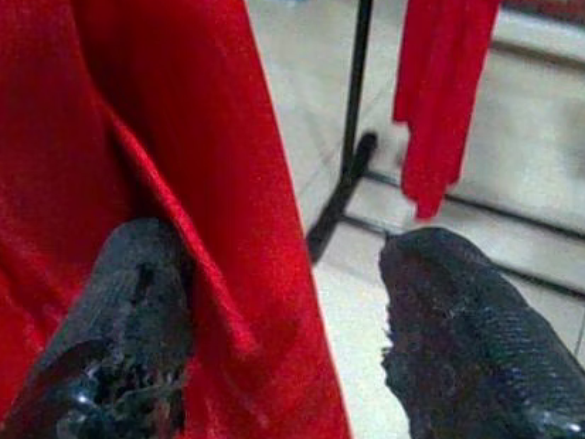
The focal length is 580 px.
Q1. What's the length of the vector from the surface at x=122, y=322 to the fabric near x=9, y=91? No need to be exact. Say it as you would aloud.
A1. four centimetres

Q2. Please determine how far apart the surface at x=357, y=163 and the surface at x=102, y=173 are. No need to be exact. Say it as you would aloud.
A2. one hundred ten centimetres

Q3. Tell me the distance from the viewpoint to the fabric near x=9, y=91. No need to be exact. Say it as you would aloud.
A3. eight centimetres

